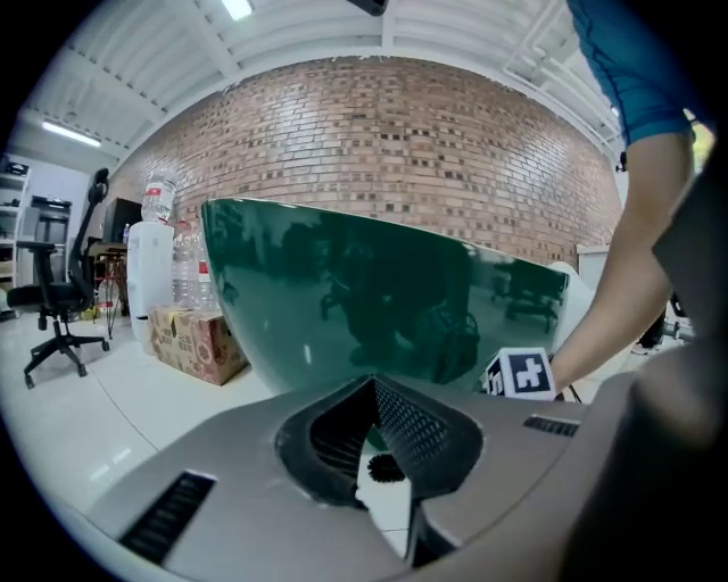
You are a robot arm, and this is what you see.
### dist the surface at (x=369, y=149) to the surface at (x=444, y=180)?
My estimate is 49.4cm.

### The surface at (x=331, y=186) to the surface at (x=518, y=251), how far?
I'd say 126.7cm.

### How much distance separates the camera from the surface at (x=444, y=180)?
Maybe 90.1cm.

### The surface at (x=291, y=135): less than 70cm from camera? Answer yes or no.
No

